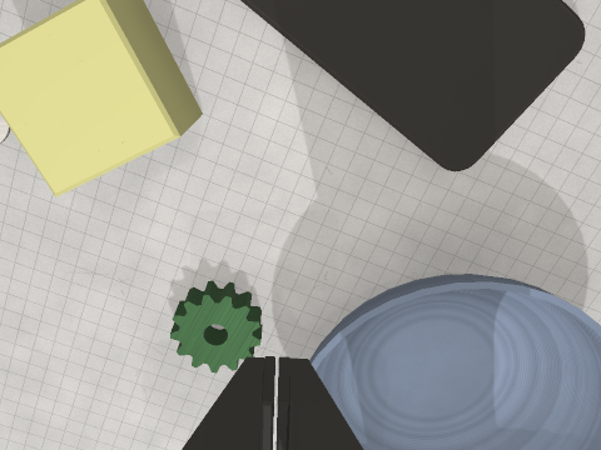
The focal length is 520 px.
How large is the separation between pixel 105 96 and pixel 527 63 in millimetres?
159

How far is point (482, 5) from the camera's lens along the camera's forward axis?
19.9 centimetres

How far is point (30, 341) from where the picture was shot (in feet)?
0.850

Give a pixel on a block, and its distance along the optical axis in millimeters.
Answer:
(88, 90), 166 millimeters

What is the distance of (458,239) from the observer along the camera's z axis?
243 mm

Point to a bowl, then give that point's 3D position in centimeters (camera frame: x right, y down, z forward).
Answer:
(476, 370), at (8.8, 7.3, 26.4)

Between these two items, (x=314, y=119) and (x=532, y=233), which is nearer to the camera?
(x=314, y=119)

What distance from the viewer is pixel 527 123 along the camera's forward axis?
0.734 feet

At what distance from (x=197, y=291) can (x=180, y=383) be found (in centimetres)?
5.7

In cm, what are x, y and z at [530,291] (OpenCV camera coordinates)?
(8.7, 2.5, 20.0)

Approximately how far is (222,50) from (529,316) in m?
0.179

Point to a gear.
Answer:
[212, 338]

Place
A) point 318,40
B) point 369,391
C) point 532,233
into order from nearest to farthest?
point 318,40, point 532,233, point 369,391

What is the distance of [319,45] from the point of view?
0.666 ft

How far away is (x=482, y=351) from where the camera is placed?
0.260 metres

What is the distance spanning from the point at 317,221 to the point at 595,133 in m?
0.125

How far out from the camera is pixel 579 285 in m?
0.252

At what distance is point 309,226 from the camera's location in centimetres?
23.9

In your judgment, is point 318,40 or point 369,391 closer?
point 318,40

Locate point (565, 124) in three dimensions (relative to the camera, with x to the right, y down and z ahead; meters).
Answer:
(0.112, -0.043, 0.224)
